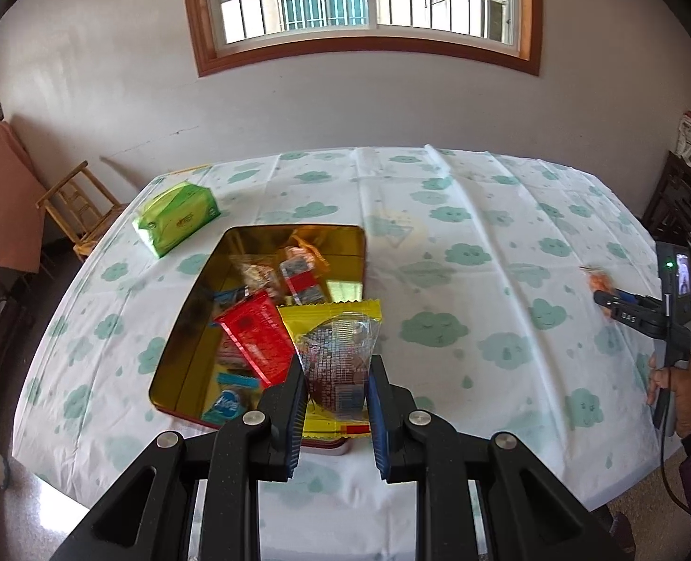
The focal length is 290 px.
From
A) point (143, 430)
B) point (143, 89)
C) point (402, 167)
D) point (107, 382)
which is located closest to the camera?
point (143, 430)

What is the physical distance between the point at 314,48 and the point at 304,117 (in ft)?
1.073

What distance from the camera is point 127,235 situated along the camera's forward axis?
0.453 meters

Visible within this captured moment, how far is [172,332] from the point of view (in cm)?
23.7

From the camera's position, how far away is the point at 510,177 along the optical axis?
52.0 centimetres

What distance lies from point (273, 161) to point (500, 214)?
1.555ft

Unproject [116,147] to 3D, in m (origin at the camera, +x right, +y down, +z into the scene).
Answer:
(-1.253, -0.751, 1.094)

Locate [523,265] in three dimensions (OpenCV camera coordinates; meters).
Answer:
(0.246, -0.022, 0.344)

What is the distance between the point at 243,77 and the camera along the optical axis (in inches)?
37.78

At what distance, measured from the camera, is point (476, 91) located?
0.990m

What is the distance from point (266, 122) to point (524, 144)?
4.129 feet

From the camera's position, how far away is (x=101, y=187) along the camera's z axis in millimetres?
1120

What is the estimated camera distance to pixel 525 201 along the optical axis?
17.99 inches

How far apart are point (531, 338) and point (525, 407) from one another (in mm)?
82

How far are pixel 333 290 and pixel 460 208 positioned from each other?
0.857 ft

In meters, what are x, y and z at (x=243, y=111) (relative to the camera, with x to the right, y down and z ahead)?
(-0.451, -0.764, 1.078)

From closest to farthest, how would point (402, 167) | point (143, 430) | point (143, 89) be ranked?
point (143, 430)
point (402, 167)
point (143, 89)

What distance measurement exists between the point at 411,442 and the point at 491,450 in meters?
0.023

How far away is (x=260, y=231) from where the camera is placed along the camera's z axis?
34.2 cm

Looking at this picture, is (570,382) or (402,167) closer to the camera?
(570,382)

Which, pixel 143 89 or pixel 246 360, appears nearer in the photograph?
pixel 246 360

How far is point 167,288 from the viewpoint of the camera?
34.5 centimetres

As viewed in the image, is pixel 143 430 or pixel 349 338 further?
pixel 143 430
